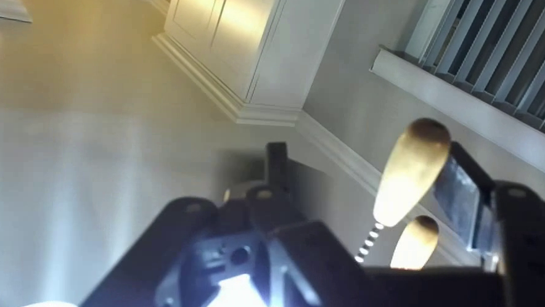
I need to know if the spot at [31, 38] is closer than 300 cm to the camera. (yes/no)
Yes

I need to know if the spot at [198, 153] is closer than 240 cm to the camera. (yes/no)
Yes

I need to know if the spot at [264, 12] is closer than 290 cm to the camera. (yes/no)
Yes

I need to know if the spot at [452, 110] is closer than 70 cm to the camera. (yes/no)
No

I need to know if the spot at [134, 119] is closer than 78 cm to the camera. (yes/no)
No

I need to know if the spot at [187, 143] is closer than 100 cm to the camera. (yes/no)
No

